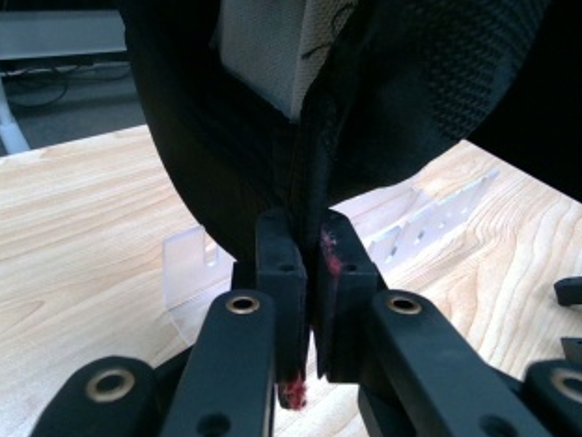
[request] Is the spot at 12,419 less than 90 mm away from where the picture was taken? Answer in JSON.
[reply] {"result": false}
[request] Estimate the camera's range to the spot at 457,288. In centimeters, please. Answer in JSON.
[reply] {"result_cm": 34.5}
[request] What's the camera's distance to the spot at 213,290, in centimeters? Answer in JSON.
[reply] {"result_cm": 28.5}
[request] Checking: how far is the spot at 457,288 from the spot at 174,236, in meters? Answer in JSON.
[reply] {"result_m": 0.240}
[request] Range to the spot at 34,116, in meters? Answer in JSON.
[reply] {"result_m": 1.500}
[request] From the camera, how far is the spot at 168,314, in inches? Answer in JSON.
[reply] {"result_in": 10.5}
